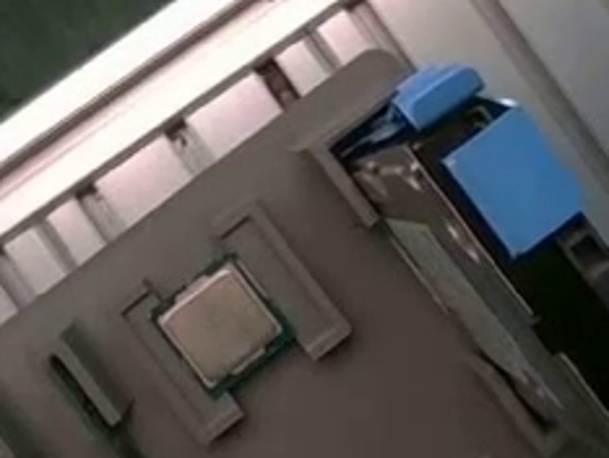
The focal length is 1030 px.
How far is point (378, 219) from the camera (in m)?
0.365
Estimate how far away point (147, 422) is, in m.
0.362
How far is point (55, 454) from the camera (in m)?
0.361
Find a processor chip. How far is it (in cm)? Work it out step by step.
Pixel: (219, 321)
Edges: (180, 356), (261, 295)
Apparent span = √((261 − 180)² + (356 − 295)²) = 101 px
True span ≈ 3.5 cm
Depth = focal length × true span ÷ apparent span = 1030 × 3.5 ÷ 101 = 35.7 cm
